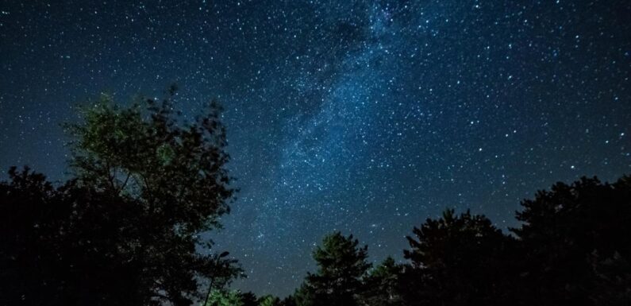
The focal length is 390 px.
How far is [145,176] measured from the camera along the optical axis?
20344 mm

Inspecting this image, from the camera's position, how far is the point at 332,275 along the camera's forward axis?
32.5 m

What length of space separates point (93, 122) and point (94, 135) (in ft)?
2.31

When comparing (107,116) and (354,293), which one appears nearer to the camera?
(107,116)

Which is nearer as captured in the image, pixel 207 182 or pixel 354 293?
pixel 207 182

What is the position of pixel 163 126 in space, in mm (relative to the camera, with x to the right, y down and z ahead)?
(-8162, -1403, 20922)

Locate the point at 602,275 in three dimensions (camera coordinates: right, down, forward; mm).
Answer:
(9323, 3977, 12711)

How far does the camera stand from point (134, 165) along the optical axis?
19953mm

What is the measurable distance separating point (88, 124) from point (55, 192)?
20.3ft

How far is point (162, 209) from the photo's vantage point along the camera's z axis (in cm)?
2000

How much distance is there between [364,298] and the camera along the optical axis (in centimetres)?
3194

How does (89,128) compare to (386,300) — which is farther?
(386,300)

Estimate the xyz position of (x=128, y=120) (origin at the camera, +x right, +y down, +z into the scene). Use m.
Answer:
(-9.69, -1.68, 20.20)

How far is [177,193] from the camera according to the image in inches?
822

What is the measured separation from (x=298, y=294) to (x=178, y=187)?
21.2 metres

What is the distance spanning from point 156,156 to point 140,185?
1.78m

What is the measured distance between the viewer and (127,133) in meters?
20.0

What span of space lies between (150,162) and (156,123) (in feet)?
7.12

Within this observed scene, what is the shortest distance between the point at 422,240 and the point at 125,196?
15.6 m

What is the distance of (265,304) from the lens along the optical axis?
4084 centimetres

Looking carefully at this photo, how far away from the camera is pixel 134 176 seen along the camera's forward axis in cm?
2041
